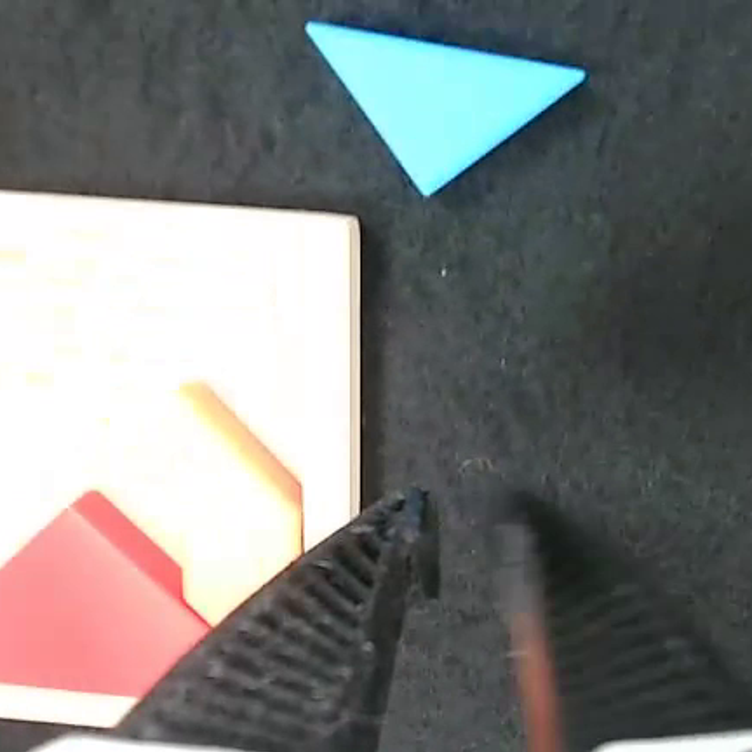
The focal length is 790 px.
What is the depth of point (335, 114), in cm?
14.6
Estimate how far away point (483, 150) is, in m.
0.138
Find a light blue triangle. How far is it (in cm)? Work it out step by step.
Position in the image: (448, 96)
Opposite edges: (420, 191), (446, 46)
Span in pixels = √((446 - 420)² + (191 - 46)²) = 147 px
Actual span ≈ 2.4 cm
Depth = focal length × actual span / span in pixels = 790 × 2.4 / 147 = 12.9 cm
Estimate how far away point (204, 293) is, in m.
0.154
